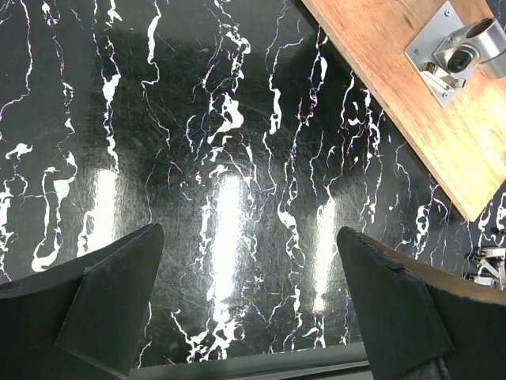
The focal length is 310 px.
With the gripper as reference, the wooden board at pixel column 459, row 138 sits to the right.
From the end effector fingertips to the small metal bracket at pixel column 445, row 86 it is 41 centimeters.
